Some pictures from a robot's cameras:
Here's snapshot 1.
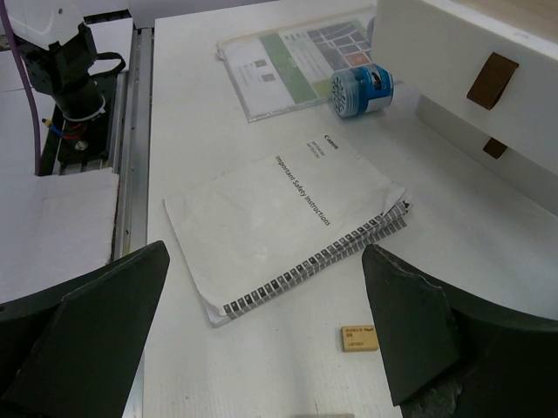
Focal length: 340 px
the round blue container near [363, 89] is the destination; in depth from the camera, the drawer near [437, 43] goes farther
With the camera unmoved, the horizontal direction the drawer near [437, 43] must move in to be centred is left.
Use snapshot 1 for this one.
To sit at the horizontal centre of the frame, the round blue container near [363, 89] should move left.
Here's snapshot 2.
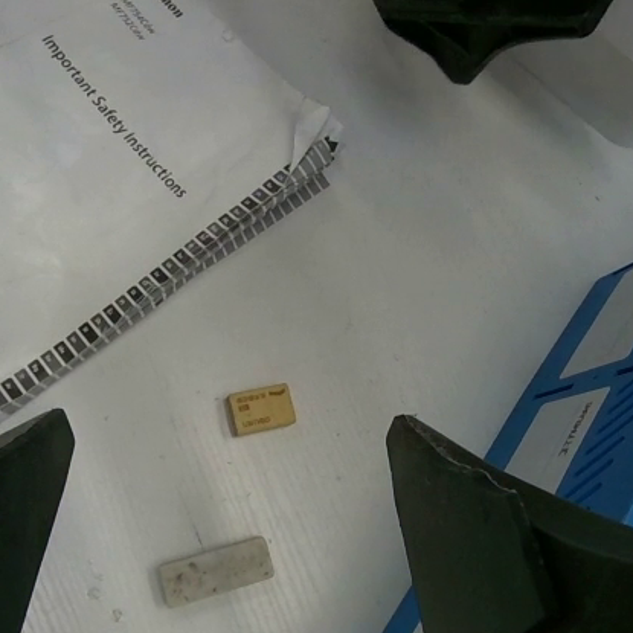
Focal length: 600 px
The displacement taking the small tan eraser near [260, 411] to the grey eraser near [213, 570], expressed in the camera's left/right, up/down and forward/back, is 22 mm left, 76 mm down and 22 mm back.
